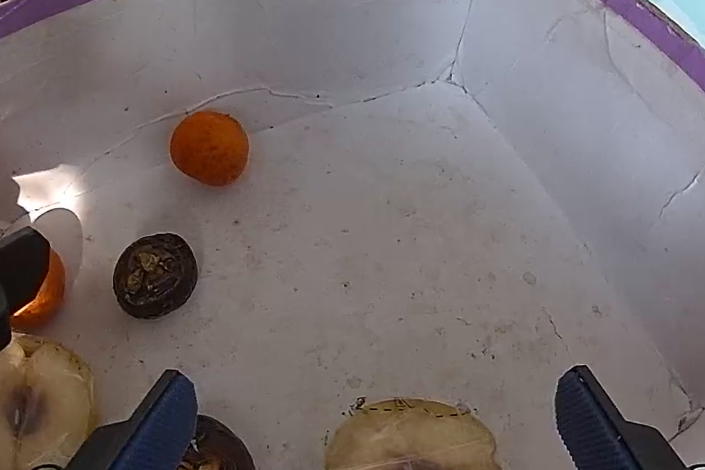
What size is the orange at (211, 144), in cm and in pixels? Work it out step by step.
Actual span: about 3.5 cm
Edges: (194, 179), (226, 114)
Span in the image = sqrt((226 - 194)^2 + (179 - 114)^2) = 72 px
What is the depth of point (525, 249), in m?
0.240
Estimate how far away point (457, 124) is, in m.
0.282
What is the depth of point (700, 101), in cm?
16.8
